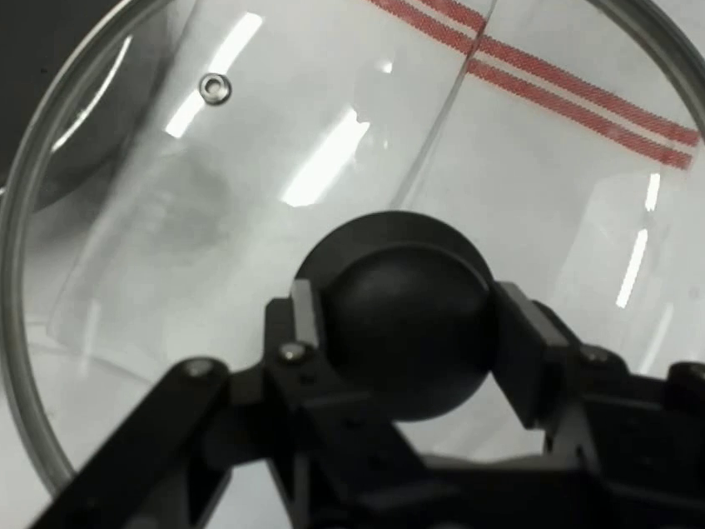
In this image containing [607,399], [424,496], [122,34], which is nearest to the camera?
[424,496]

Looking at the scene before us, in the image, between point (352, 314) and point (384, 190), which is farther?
point (384, 190)

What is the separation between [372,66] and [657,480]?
0.977 ft

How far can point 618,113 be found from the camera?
0.376m

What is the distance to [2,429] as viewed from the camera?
0.328 metres

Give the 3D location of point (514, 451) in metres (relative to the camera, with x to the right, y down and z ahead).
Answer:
(0.094, 0.110, 0.372)

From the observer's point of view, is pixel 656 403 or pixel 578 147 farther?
pixel 578 147

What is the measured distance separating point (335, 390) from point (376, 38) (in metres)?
0.281

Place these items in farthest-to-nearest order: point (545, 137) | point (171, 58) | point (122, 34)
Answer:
1. point (545, 137)
2. point (171, 58)
3. point (122, 34)

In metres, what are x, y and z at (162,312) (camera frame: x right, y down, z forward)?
(-0.108, 0.027, 0.337)

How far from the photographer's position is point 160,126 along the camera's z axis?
334mm

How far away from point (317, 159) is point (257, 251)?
63mm

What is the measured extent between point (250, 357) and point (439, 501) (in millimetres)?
275

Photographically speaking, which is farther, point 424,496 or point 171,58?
point 171,58

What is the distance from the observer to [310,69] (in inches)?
13.56

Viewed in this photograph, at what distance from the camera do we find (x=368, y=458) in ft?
0.298

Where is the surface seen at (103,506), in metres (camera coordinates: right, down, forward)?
(-0.035, 0.034, 0.082)

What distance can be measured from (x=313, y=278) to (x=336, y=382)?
0.187 feet

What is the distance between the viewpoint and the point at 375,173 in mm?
353

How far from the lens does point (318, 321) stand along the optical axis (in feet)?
0.466

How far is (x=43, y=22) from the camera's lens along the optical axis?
1.045ft

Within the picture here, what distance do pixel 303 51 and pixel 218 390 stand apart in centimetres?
27.4

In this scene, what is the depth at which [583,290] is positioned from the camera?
1.237 feet
